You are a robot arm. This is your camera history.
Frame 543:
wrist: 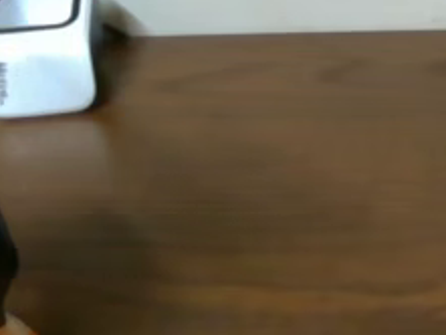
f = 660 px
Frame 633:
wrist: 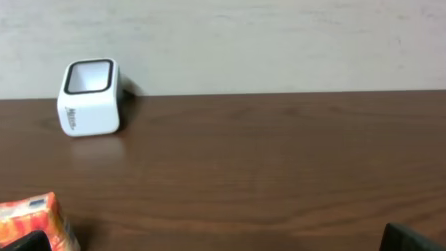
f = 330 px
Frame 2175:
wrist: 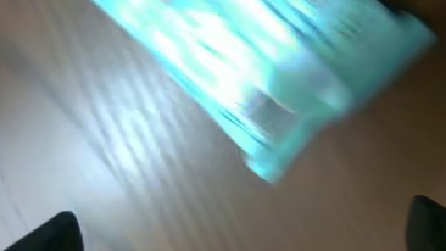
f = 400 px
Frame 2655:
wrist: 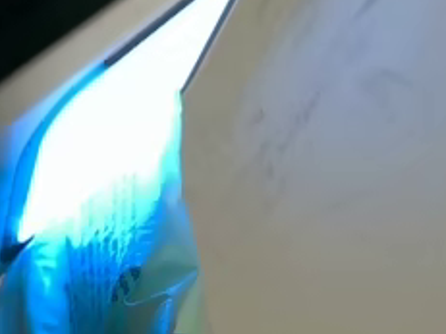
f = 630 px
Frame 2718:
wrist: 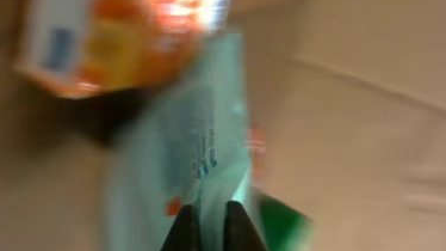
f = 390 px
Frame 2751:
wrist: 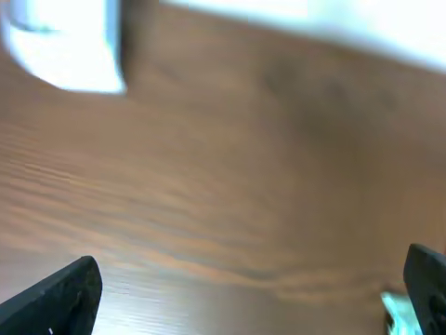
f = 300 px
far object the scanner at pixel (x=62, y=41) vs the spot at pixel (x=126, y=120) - the spot at pixel (x=126, y=120)
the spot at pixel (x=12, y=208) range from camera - 36.3 centimeters
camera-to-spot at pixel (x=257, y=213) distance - 37.3 centimeters
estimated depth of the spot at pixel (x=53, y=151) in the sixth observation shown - 37.8 centimeters
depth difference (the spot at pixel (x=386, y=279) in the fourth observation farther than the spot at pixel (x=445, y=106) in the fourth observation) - 7.2 centimeters
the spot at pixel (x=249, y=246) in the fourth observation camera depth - 33.0 centimeters
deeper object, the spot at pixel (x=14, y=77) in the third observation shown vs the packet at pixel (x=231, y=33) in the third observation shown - the spot at pixel (x=14, y=77) in the third observation shown
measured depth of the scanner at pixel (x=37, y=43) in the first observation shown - 47.2 centimeters
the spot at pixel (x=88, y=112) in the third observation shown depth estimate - 19.8 centimeters
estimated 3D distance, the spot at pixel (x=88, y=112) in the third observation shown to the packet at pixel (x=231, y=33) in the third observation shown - 9.5 centimeters
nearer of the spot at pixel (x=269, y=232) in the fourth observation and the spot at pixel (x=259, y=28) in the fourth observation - the spot at pixel (x=259, y=28) in the fourth observation
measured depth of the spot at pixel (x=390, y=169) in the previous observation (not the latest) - 45.1 centimeters
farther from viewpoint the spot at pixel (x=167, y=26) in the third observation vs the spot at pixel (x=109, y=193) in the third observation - the spot at pixel (x=109, y=193) in the third observation
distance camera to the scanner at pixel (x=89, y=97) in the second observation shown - 46.0 centimeters
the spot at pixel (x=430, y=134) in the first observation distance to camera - 44.2 centimeters
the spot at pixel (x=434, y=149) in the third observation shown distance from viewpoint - 15.5 centimeters
